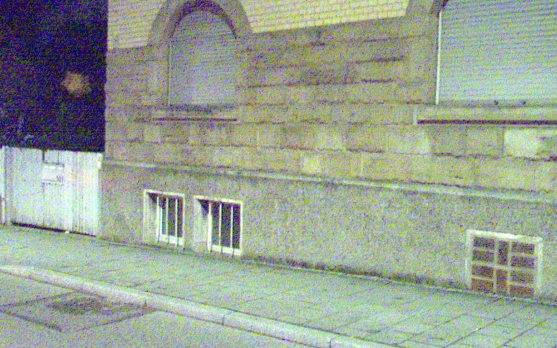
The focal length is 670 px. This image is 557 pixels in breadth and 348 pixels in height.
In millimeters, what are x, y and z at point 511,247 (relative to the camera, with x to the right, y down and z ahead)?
(2219, 680, 6327)

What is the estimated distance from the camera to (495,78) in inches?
261

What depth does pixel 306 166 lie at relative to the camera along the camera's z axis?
26.4 feet

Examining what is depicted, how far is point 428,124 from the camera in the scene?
6.95 metres

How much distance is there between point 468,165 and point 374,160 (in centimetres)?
115

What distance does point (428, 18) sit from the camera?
6.90 m

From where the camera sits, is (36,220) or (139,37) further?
(36,220)

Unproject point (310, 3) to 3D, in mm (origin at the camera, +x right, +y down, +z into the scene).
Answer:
(388, -1994, 7971)

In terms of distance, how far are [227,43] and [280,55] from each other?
1.34 metres

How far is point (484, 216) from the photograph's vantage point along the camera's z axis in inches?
253

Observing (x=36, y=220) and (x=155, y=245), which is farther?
(x=36, y=220)

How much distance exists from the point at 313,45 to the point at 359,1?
2.58ft

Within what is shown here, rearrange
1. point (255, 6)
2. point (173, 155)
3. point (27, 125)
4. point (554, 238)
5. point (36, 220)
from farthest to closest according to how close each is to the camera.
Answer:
1. point (27, 125)
2. point (36, 220)
3. point (173, 155)
4. point (255, 6)
5. point (554, 238)

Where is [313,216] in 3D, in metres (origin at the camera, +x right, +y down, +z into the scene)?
(0.43, 0.49, 7.94)

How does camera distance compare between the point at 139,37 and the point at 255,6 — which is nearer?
the point at 255,6

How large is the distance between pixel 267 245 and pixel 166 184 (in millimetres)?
2166

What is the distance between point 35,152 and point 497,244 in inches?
366

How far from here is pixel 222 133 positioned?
9.07 m

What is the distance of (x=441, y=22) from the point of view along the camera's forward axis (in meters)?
7.02

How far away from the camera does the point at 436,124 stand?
6.90 metres

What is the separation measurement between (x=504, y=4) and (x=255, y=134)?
350 centimetres

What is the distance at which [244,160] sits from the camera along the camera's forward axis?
8.85 m

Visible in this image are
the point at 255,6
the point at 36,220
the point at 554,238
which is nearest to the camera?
the point at 554,238
